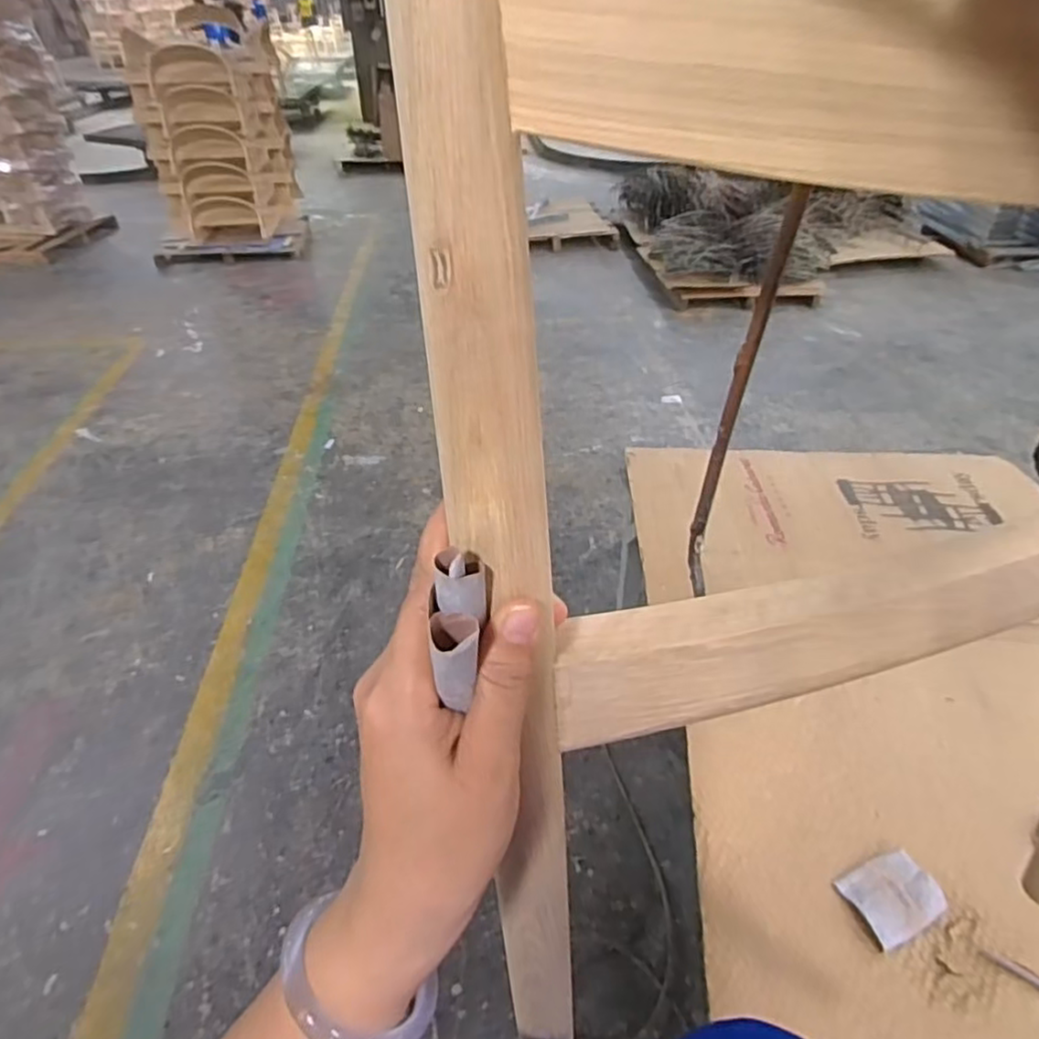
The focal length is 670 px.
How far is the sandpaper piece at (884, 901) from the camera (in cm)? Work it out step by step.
Edges: (865, 862), (921, 933)
True size: about 12.3 cm
Apparent size = sqrt((921 - 865)^2 + (933 - 862)^2) = 90 px
Depth = focal length * true size / apparent size = 670 * 12.3 / 90 = 91.6 cm
